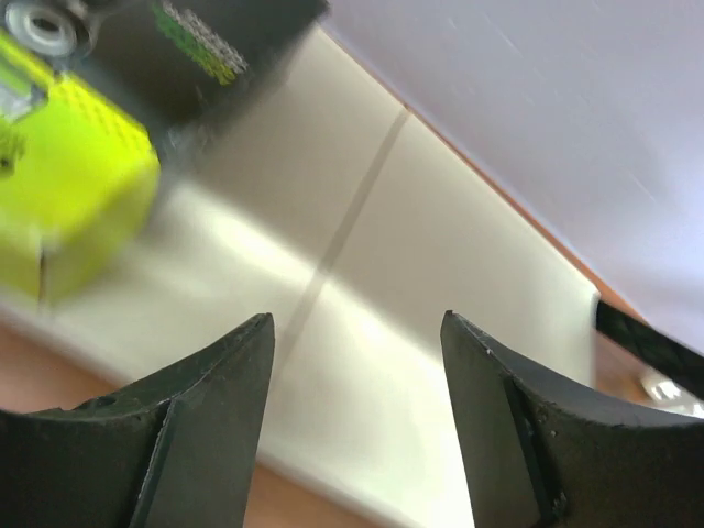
At what distance from the camera does point (x=256, y=443) appear in centimetres? Just the number.
12.5
At what distance from the camera does point (x=235, y=17) appear in centimetres? Just the number.
17.1
At what distance from the camera does point (x=300, y=84) appear in centimetres? Just the number.
25.9
At what distance from the camera does point (x=177, y=122) appear in centimetres? Just the number.
13.8
At what distance from the camera does point (x=251, y=501) appear in centimetres? Just the number.
18.6
At what distance from the camera does point (x=186, y=441) appear in centimetres? Just the number.
7.5
